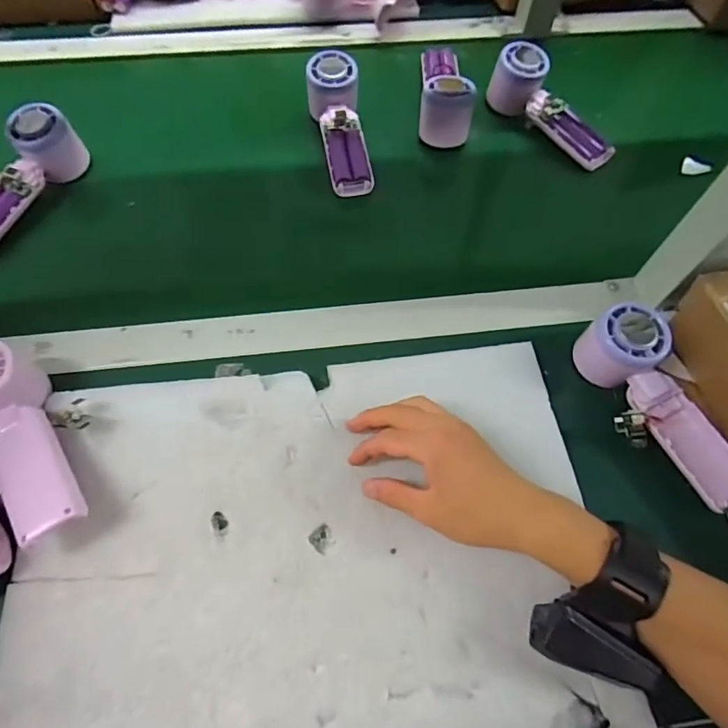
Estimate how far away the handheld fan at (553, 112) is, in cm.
54.7
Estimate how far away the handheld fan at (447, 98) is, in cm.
56.6
